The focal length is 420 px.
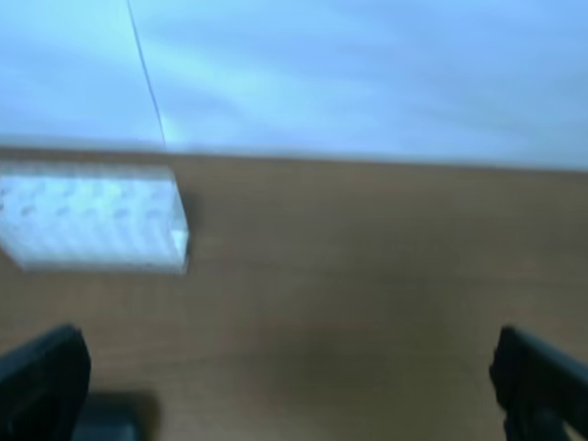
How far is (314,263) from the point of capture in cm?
46.3

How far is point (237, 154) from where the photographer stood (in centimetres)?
55.8

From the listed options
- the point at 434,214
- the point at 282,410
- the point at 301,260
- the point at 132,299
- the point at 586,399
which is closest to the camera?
the point at 586,399

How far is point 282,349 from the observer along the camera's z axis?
1.318 ft

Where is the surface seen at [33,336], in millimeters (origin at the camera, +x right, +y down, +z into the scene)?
(-249, 111, 394)

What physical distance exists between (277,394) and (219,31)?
36.3 centimetres

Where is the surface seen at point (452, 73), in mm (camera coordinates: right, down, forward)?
(176, -163, 463)

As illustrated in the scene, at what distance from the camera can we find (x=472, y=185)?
549 millimetres

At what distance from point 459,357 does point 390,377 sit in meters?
0.07

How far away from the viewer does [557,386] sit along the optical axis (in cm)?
7.2

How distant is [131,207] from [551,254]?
466 millimetres

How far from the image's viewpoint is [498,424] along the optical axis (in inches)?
14.60

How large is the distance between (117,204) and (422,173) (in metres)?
0.38

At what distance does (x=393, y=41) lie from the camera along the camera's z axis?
1.434 feet

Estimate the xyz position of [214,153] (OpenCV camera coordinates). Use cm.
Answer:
(-10.6, -9.0, 55.8)

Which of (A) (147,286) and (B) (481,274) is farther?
(B) (481,274)

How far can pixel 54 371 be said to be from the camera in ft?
0.27

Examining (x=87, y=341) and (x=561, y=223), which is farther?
(x=561, y=223)

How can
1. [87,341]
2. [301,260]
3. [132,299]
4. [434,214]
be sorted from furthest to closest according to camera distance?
[434,214]
[301,260]
[132,299]
[87,341]

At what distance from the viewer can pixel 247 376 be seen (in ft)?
1.26

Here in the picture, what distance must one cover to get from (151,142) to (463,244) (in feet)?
1.36

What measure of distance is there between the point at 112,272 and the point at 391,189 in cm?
34.5

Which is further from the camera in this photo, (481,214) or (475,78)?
(481,214)
